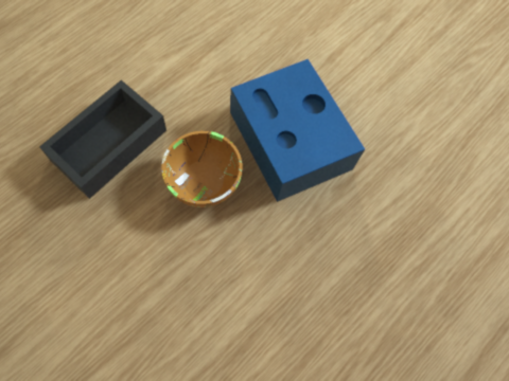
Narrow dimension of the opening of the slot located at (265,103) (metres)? 0.017 metres
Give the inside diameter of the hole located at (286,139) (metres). 0.021 metres
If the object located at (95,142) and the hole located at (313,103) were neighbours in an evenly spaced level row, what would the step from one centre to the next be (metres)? 0.230 metres
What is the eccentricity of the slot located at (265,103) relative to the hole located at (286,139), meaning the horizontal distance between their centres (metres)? 0.049 metres
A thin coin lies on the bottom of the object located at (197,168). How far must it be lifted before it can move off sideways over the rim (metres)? 0.034 metres
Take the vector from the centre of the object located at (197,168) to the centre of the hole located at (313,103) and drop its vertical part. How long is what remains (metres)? 0.137 metres
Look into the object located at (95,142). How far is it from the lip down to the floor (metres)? 0.025 metres
